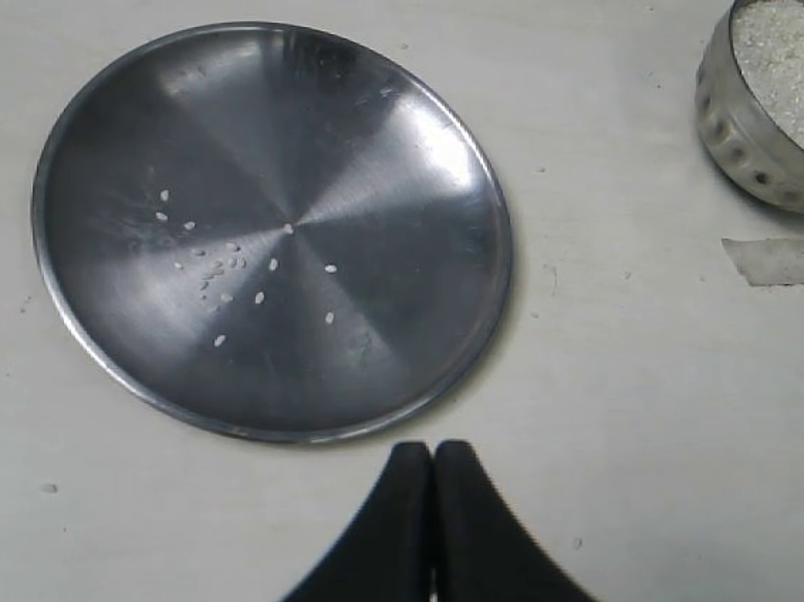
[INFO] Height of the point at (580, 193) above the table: 0 in
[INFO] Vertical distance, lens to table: 11 in
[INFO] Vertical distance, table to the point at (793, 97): 2 in
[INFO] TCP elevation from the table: 6 in
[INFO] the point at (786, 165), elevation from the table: 2 in
